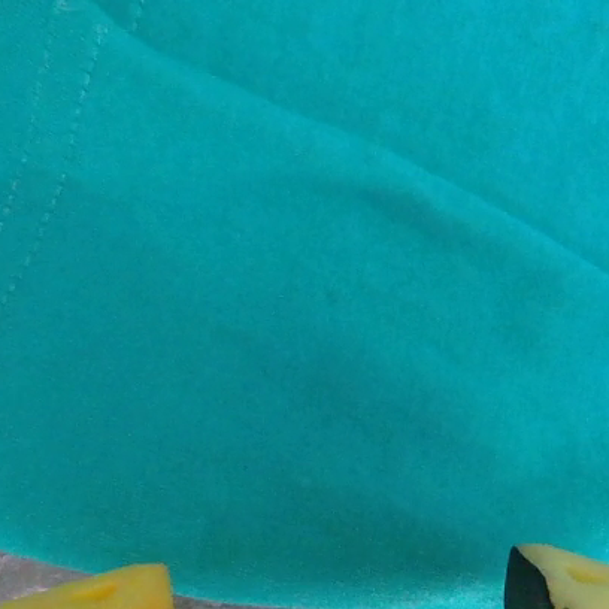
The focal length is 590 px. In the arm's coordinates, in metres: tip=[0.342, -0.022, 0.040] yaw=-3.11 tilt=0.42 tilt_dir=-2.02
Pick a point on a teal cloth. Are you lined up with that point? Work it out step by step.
Teal cloth: at (309, 305)
Spot straight below the gripper: (317, 529)
Offset right in the picture ~ 0.000 m
Offset up in the picture ~ 0.043 m
Picture right, in the arm's axes = (cos(yaw), sin(yaw)) = (cos(-3.11), sin(-3.11)) = (-1.000, -0.032)
Picture up, in the arm's axes = (-sin(yaw), cos(yaw)) = (0.032, -1.000)
Move = offset right * picture right + offset up * picture up = 0.000 * (-1.000, -0.032) + 0.043 * (0.032, -1.000) = (0.001, -0.043) m
Target = tip + move = (0.342, -0.022) + (0.001, -0.043) = (0.343, -0.065) m
Distance to move = sqrt(0.001**2 + (-0.043)**2) = 0.043 m
Lined up (within 0.02 m)? 0.043 >= 0.02, so no
